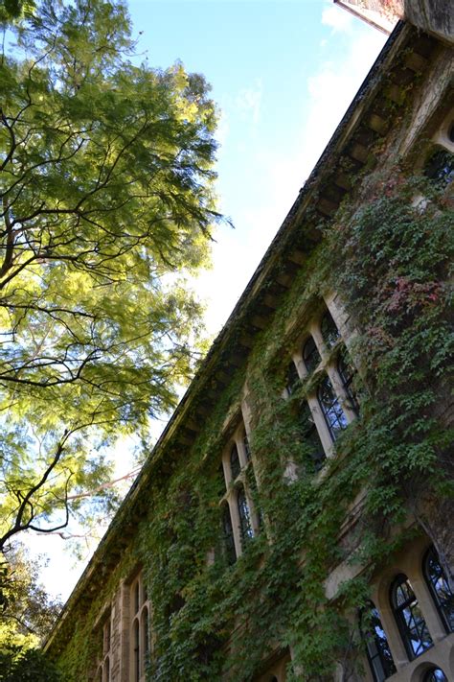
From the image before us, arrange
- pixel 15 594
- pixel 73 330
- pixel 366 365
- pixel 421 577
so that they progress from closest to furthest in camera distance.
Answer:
pixel 421 577
pixel 366 365
pixel 73 330
pixel 15 594

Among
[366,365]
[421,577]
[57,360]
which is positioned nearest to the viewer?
[421,577]

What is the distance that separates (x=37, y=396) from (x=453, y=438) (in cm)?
779

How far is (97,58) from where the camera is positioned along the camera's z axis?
35.4ft

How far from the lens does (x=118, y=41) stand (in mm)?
10992

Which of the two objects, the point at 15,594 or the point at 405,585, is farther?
the point at 15,594

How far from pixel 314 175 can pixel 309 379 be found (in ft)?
11.0

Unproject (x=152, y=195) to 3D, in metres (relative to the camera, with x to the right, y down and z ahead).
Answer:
(-1.22, -2.40, 9.81)

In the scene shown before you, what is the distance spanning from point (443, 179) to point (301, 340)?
3133 mm

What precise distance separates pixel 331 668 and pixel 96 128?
8.01 m

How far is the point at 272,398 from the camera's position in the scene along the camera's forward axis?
9.28 metres

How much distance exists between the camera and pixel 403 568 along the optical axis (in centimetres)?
598

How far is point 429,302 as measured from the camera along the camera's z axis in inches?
254

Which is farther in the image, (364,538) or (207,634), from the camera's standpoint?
(207,634)

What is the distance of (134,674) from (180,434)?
518 centimetres

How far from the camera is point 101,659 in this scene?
14.7m

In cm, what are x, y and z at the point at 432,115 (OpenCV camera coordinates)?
(274, -300, 795)

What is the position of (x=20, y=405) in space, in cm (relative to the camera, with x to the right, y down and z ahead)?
(-398, 124, 1151)

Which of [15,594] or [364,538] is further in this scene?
[15,594]

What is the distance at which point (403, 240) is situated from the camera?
7129 millimetres

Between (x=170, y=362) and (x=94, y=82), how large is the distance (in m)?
5.34

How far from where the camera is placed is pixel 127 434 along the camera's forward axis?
11469mm

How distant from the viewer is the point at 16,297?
470 inches
